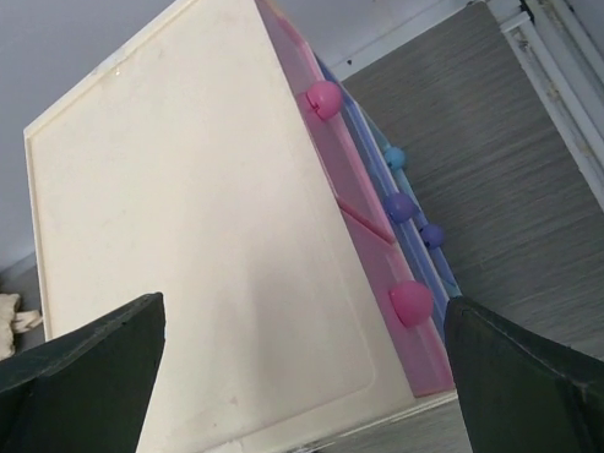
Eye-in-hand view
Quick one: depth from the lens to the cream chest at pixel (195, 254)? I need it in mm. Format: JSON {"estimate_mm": 209}
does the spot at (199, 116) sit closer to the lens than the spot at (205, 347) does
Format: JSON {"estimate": false}
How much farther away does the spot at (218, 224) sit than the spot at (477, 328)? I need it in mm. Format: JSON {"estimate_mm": 89}
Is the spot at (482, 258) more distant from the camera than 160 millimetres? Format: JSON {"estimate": true}
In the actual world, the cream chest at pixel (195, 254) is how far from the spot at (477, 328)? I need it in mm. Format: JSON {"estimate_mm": 129}
